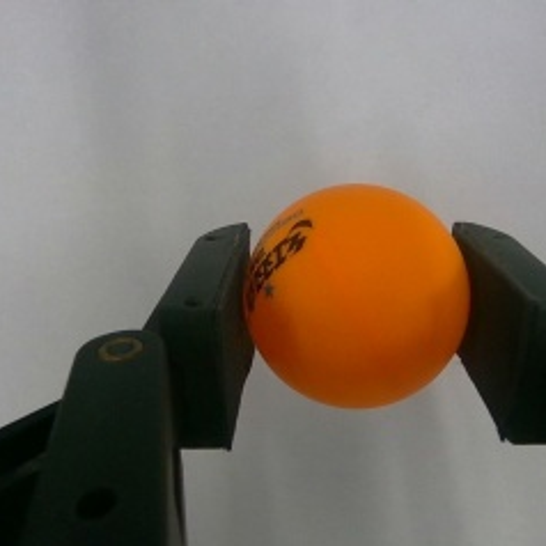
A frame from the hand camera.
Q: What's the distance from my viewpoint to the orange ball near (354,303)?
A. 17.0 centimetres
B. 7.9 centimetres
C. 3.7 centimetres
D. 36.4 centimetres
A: B
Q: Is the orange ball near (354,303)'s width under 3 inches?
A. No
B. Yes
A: B
